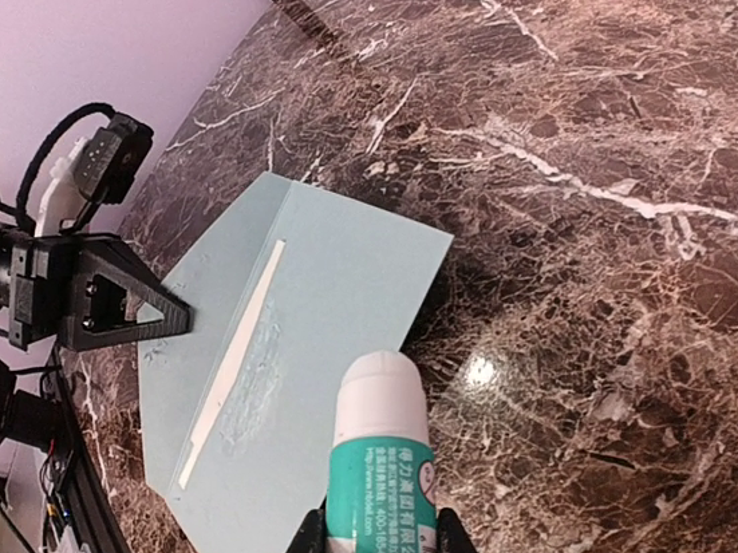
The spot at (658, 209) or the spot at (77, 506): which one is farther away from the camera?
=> The spot at (77, 506)
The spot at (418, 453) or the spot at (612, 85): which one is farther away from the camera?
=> The spot at (612, 85)
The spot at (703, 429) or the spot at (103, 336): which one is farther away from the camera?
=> The spot at (103, 336)
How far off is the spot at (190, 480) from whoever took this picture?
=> 9.9 inches
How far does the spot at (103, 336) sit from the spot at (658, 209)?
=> 11.6 inches
